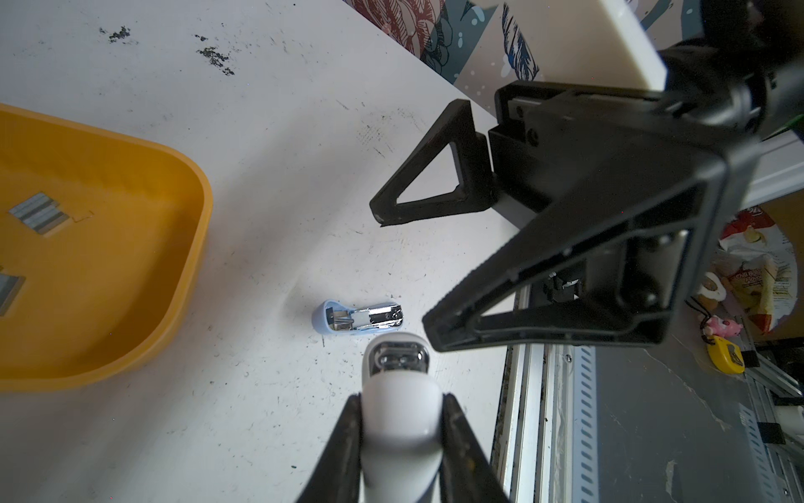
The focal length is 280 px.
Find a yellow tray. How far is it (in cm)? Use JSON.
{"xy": [101, 242], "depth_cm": 23.5}
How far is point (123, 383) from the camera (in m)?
0.209
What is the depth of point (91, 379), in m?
0.156
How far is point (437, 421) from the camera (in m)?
0.080
